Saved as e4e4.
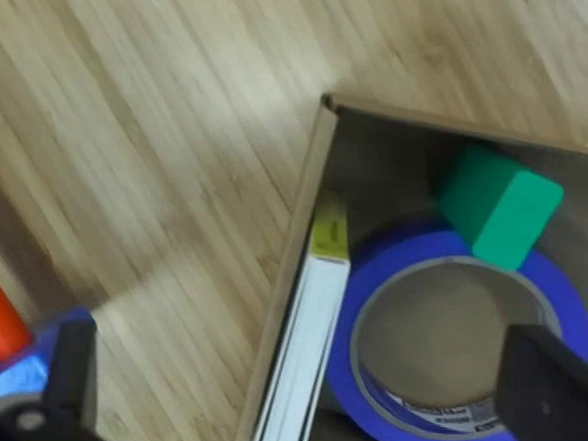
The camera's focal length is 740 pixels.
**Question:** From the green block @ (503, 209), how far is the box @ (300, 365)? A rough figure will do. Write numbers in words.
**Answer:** Eight centimetres.

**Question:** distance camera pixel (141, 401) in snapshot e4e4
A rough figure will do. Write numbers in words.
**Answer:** Thirty-six centimetres.

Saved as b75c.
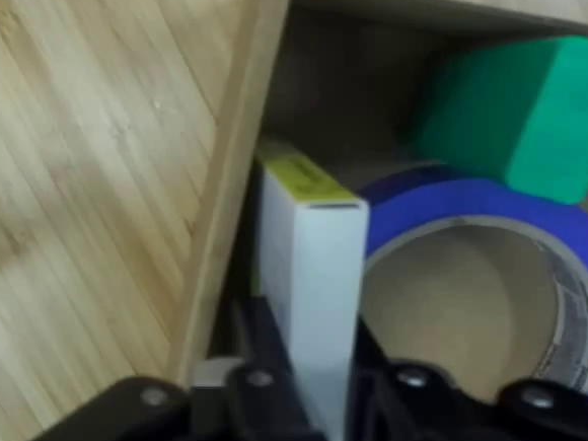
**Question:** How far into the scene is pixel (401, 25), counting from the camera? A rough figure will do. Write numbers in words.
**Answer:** Twenty-two centimetres.

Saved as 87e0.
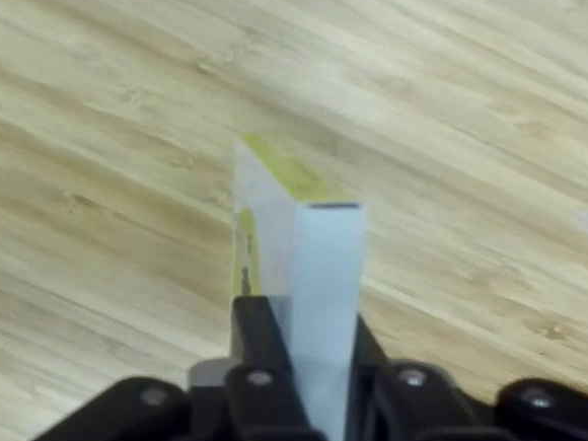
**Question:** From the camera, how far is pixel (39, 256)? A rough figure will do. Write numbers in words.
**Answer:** Twenty-seven centimetres.

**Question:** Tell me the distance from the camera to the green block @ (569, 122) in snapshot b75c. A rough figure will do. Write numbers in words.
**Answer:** Seventeen centimetres.

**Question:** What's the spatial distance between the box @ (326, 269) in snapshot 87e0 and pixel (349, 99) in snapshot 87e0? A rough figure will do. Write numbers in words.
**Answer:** Fourteen centimetres.

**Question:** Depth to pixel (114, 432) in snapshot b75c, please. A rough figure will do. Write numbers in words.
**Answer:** Eleven centimetres.

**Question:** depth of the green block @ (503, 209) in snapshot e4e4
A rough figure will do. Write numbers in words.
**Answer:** Twenty-four centimetres.

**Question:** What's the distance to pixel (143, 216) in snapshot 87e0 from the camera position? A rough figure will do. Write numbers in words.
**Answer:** Twenty-seven centimetres.

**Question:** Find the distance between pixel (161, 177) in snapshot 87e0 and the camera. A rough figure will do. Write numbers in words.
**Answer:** Twenty-seven centimetres.

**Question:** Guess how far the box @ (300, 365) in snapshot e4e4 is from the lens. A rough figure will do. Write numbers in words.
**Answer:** Twenty-four centimetres.

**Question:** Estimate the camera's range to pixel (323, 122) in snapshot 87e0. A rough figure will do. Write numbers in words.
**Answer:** Twenty-seven centimetres.

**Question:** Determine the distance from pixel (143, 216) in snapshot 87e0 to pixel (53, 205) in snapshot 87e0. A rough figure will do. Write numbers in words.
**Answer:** Three centimetres.

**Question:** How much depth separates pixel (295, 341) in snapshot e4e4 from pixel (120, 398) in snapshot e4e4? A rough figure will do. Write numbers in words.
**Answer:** Twelve centimetres.

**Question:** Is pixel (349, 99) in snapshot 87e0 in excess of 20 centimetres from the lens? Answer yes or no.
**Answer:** Yes.

